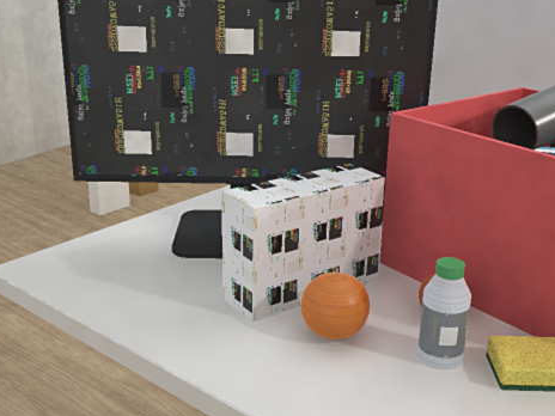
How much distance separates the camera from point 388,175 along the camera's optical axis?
39.91 inches

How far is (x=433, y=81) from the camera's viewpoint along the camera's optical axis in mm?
1589

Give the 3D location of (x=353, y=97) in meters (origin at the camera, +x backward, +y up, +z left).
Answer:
(-1.063, 0.159, -0.109)

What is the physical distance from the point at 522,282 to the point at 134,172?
57.0 centimetres

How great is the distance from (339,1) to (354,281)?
15.81 inches

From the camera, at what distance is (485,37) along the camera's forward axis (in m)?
1.488

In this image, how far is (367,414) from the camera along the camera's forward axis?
0.734 m

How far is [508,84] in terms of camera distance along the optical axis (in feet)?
4.856

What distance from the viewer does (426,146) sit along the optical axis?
0.949 meters

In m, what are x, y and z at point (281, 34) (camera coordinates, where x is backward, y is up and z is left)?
(-1.031, 0.241, -0.006)

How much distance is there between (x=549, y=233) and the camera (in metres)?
0.833

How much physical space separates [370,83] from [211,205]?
36.8 cm

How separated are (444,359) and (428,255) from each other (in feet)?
0.683

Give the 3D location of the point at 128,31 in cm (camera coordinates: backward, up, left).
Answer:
(-103.0, 24.3, 20.5)

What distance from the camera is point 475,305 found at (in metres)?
0.941

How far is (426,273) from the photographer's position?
99.6 cm
